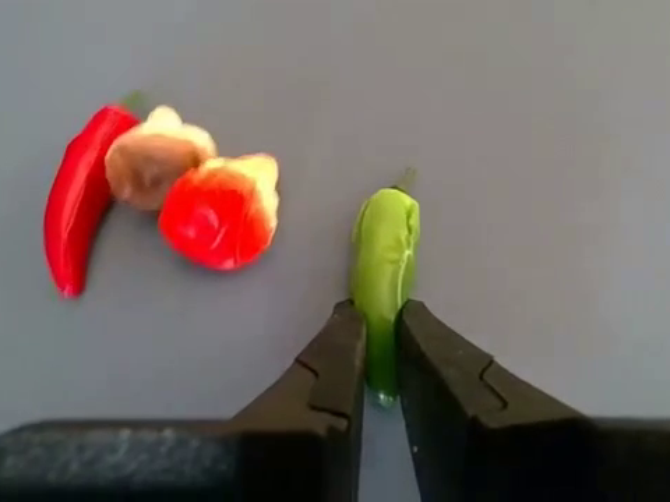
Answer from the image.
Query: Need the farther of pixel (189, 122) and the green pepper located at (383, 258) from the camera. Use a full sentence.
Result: Between pixel (189, 122) and the green pepper located at (383, 258), the more distant from the lens is pixel (189, 122).
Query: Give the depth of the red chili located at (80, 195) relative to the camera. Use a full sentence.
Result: In camera coordinates, the red chili located at (80, 195) has a depth of 11.5cm.
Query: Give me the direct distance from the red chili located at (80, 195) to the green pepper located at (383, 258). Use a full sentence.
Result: The segment joining the red chili located at (80, 195) and the green pepper located at (383, 258) has a length of 7.9cm.
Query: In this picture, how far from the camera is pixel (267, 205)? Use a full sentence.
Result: Pixel (267, 205) is at a depth of 11.1cm.
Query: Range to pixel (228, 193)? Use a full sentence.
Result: The z-distance from the camera to pixel (228, 193) is 10.6cm.
